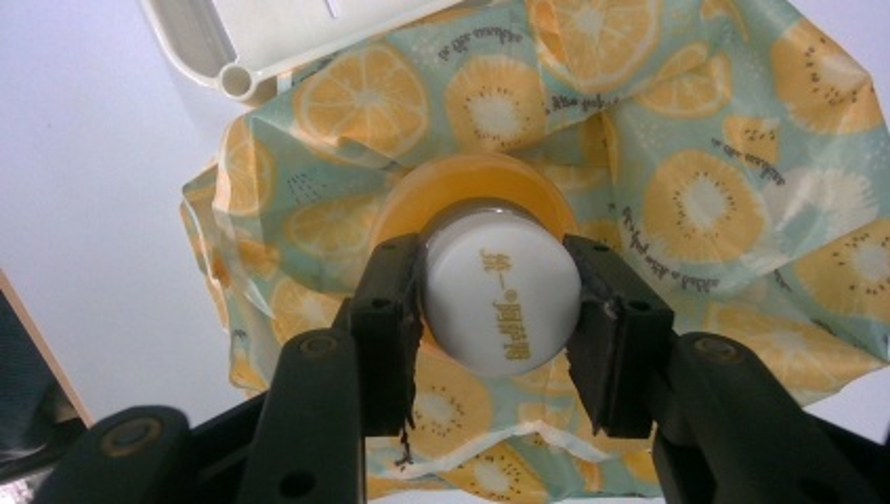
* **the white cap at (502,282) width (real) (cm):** 3
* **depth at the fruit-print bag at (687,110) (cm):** 19
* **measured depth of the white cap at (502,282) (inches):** 3
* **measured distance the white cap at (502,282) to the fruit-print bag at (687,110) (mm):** 155
